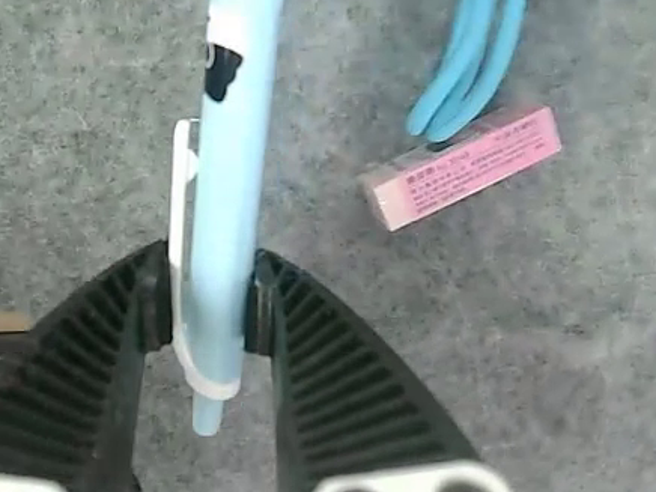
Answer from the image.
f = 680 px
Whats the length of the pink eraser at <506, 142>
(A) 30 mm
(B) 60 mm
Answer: (B)
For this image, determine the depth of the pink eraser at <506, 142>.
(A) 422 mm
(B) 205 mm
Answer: (B)
